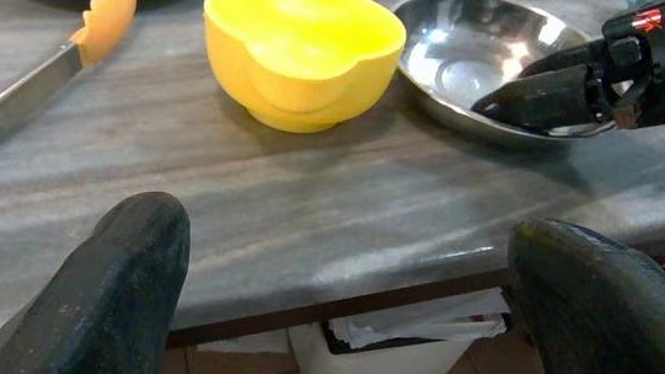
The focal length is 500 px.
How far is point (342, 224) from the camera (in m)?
0.228
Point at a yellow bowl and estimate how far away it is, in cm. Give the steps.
Location: (298, 44)
Edges: (211, 69), (405, 30)
Size in the image = sqrt((405 - 211)**2 + (69 - 30)**2) = 198 px
Actual size ~ 10.8 cm
Depth = focal length * actual size / size in the image = 500 * 10.8 / 198 = 27.3 cm
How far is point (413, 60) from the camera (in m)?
0.335
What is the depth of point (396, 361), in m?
0.821
